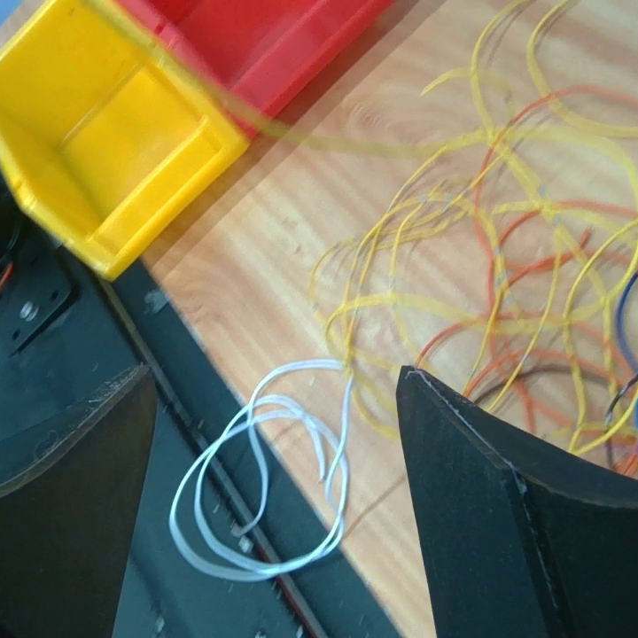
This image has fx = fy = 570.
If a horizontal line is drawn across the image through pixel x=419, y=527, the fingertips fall above it.
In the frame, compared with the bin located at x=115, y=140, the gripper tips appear lower.
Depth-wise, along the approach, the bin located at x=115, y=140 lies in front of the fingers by 12in.
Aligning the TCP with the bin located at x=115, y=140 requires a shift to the left.
